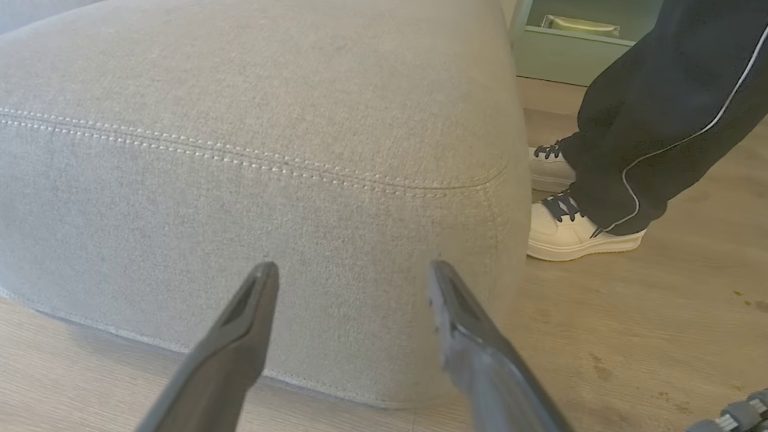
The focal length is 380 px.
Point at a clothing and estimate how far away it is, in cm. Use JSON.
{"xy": [755, 15], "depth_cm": 38.5}
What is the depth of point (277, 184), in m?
0.249
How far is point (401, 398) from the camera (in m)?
0.347
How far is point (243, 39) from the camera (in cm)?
32.8
